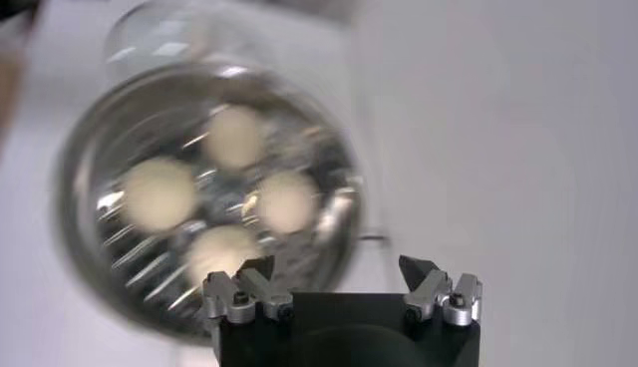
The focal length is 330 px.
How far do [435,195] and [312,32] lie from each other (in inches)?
18.20

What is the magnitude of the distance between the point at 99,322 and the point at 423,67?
0.626 m

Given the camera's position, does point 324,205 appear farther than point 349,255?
Yes

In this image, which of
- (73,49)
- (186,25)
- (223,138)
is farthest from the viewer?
(186,25)

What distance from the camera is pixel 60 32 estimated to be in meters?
0.530

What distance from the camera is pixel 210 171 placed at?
1.266ft

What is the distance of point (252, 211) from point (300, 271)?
3.52 inches

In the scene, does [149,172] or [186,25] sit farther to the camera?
[186,25]

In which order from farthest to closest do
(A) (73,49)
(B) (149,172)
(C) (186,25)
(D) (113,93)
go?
(C) (186,25)
(A) (73,49)
(B) (149,172)
(D) (113,93)

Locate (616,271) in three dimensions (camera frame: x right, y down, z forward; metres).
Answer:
(0.288, 0.085, 0.317)

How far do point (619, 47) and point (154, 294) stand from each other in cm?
53.3

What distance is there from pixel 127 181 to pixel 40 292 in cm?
20.7

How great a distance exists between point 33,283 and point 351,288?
437 mm

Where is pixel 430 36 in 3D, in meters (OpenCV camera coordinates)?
(0.188, -0.260, 0.569)

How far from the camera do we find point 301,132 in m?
0.410

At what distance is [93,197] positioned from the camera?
1.036 ft

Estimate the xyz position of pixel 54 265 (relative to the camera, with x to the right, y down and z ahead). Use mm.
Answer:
(-347, 104, 418)

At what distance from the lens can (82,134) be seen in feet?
0.946

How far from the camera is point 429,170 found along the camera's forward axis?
547 millimetres

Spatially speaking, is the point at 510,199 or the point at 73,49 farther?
the point at 73,49

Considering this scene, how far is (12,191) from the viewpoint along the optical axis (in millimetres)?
432

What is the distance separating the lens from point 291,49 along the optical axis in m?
0.691

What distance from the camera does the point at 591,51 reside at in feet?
1.138
